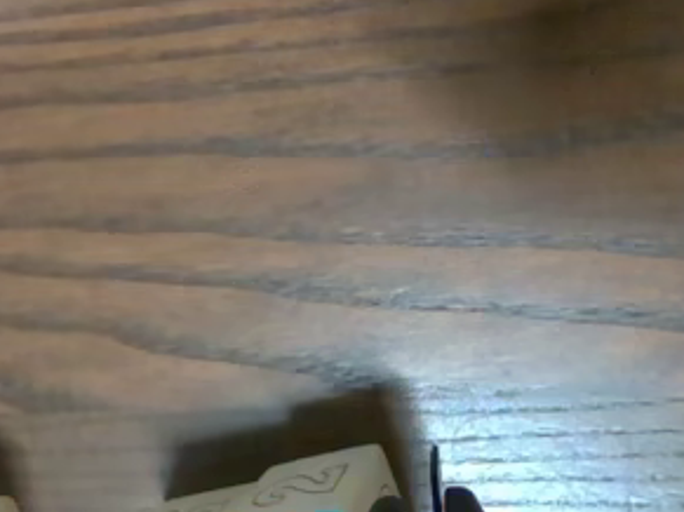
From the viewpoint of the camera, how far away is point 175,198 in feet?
0.569

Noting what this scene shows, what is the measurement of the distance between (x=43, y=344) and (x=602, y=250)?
0.437 ft

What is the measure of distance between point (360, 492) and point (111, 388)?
0.070 m

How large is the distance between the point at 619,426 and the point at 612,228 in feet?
0.137

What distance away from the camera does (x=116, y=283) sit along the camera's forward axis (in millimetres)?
182

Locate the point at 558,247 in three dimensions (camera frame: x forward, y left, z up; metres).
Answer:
(0.151, -0.044, 0.002)

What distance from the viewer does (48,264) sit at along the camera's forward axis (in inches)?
7.33

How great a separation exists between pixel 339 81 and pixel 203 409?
3.24 inches

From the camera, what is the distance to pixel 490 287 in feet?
0.513

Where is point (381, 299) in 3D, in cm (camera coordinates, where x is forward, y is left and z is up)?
(16.4, -0.9, -0.9)

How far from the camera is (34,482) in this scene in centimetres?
20.0

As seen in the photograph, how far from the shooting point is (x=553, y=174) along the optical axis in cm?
14.9

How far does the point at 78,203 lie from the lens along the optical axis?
0.181 m

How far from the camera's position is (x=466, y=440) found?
164 millimetres

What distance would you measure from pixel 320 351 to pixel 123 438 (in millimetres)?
57

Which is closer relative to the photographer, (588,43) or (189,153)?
(588,43)

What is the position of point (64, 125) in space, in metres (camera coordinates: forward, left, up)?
(0.178, 0.062, 0.029)

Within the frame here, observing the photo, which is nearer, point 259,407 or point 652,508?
point 652,508

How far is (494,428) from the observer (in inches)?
6.37

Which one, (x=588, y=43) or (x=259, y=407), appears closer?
(x=588, y=43)

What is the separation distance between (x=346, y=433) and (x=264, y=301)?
35 millimetres
